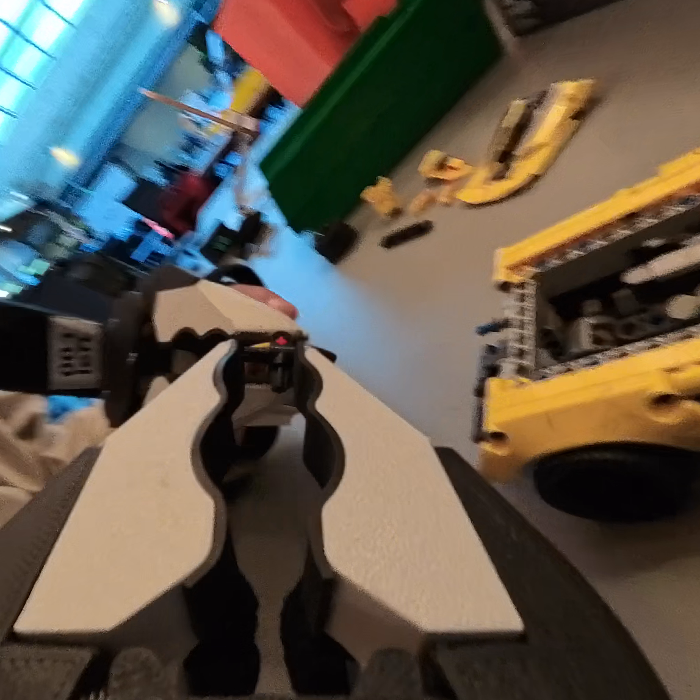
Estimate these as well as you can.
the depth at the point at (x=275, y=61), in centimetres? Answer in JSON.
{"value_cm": 90.5}
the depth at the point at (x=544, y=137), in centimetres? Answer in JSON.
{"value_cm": 38.5}
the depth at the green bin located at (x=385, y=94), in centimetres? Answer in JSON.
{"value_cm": 56.5}
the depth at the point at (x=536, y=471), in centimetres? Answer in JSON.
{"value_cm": 17.7}
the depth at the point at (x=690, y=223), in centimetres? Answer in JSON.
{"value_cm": 20.2}
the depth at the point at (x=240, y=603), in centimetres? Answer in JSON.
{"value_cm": 27.5}
